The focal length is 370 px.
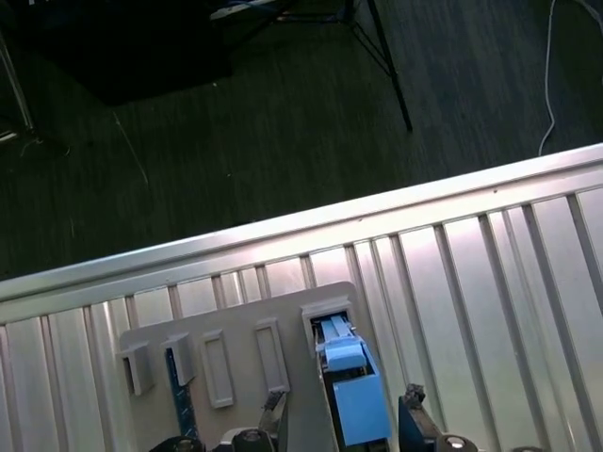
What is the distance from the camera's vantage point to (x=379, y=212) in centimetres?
32.1

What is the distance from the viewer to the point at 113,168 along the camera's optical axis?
44.08 inches

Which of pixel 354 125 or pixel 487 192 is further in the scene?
pixel 354 125

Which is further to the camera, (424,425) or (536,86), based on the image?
(536,86)

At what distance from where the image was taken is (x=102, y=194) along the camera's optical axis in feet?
3.66

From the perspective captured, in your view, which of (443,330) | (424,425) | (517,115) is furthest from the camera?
(517,115)

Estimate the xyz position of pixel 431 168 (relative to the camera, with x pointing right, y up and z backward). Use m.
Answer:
(0.373, 0.179, -1.070)

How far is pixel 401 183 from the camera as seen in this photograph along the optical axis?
3.506 ft

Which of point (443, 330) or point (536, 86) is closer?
point (443, 330)

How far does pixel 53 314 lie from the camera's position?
317 millimetres

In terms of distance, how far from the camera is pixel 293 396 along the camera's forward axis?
0.30 m

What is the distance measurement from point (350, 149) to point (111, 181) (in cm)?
71.9

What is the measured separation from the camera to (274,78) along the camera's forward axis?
3.659 feet

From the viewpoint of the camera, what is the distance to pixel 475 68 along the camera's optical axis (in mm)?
1091

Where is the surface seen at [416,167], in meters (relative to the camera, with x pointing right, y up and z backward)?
(0.332, 0.182, -1.072)

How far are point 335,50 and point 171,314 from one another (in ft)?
3.38

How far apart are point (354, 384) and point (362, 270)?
0.519 ft

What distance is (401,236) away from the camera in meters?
0.32

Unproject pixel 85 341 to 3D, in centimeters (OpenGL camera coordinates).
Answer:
(-18.4, -9.5, -31.5)

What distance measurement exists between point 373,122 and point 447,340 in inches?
34.68

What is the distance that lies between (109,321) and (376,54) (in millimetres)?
1052

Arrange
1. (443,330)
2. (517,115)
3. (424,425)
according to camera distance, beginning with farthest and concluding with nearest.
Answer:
(517,115), (443,330), (424,425)

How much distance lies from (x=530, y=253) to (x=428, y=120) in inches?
33.78
